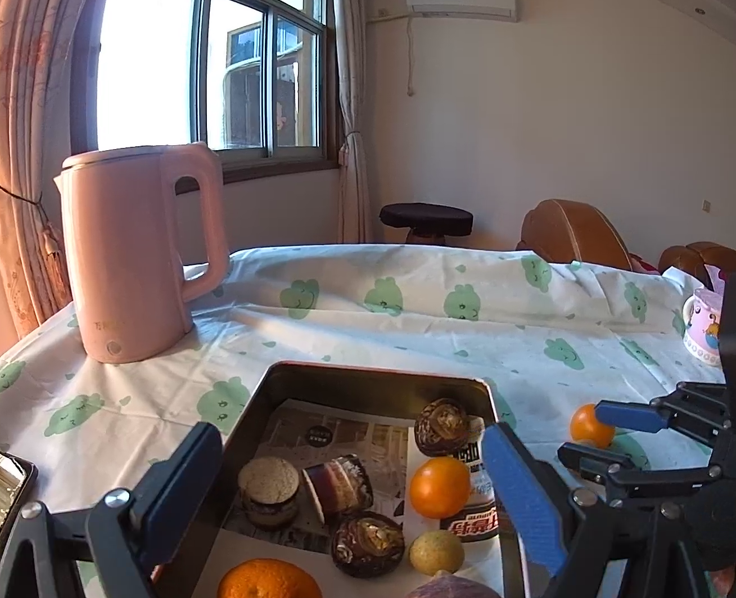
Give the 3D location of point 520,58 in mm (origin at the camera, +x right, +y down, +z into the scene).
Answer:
(1092, -1722, 1819)

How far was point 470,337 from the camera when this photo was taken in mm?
350

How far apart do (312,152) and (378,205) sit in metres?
0.689

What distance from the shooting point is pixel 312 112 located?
2028 mm

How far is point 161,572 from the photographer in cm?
8.5

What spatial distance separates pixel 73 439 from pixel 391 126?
2.604 metres

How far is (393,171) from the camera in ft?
8.070

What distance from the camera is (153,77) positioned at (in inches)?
35.78

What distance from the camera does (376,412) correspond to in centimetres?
23.8

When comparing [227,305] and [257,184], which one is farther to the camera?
[257,184]

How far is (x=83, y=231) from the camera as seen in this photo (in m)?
0.232

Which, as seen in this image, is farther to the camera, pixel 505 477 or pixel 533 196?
pixel 533 196

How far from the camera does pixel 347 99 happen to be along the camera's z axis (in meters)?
1.997

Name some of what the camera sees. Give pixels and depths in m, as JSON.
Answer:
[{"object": "pink kettle", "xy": [135, 250], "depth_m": 0.269}, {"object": "little yellow fruit", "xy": [436, 551], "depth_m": 0.124}]

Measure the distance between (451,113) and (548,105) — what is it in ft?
2.363

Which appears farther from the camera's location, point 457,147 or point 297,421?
point 457,147

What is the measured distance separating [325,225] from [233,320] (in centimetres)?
192.3

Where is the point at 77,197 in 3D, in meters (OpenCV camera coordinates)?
(-0.259, -0.101, 0.220)
